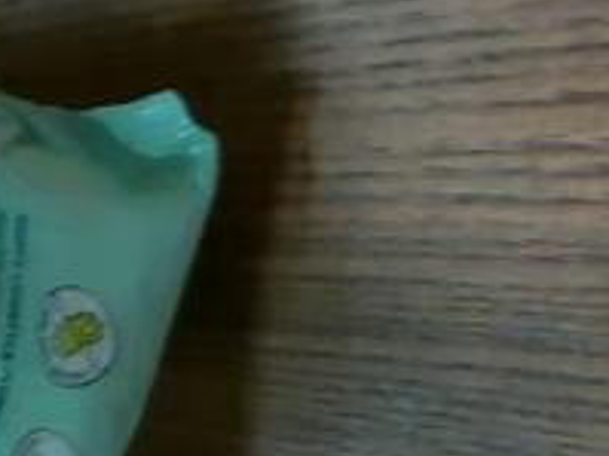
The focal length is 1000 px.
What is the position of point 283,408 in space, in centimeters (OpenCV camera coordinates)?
(-0.4, 2.5, 14.3)

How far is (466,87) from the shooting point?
0.397 ft

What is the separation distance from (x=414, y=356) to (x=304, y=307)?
0.02 metres

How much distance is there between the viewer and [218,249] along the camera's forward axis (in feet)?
0.47

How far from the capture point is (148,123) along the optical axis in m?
0.13

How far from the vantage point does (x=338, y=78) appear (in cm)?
12.9

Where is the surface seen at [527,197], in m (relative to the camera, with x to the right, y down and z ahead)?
(0.025, -0.004, 0.120)

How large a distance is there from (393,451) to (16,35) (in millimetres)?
85

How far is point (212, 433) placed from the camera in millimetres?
150

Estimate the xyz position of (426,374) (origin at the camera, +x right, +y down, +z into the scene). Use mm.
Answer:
(15, 18, 131)

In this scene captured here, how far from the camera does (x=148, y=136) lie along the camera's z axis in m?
0.13

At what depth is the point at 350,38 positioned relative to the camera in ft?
0.41

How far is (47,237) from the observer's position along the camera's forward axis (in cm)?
12.4

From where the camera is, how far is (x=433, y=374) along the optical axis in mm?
131
